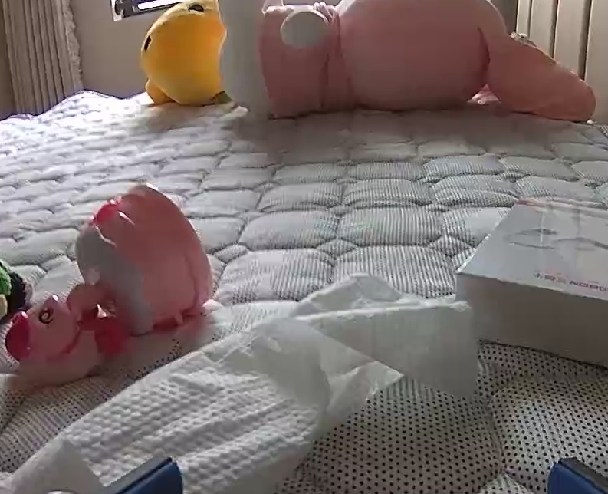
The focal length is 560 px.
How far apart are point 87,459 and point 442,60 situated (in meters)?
0.669

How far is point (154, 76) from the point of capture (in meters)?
1.011

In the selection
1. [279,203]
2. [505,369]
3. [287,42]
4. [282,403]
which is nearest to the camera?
[282,403]

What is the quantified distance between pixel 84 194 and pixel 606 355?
0.507 m

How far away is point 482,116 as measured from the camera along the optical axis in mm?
700

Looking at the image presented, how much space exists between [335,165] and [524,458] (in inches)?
15.97

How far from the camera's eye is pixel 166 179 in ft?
1.875

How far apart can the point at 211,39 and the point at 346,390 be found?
879mm

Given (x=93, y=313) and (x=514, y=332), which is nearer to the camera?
(x=514, y=332)

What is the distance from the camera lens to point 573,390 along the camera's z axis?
203mm

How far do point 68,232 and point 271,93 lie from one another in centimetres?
38.7

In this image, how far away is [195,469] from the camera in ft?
0.520

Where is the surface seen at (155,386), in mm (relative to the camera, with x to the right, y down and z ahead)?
(-52, 47, 189)

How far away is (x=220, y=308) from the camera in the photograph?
30.5cm

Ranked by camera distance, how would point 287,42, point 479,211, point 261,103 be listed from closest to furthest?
point 479,211 < point 287,42 < point 261,103

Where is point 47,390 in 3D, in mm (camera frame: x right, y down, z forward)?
(-124, 64, 248)

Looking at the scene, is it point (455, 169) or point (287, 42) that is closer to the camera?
point (455, 169)

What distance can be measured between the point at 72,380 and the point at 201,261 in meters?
0.088

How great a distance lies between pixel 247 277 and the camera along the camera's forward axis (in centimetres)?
33.9

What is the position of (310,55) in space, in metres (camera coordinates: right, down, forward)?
(0.005, -0.250, 0.718)

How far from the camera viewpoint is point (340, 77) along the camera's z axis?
29.36 inches

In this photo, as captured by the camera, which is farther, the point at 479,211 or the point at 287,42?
the point at 287,42

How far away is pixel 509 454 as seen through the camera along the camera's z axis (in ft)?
0.599
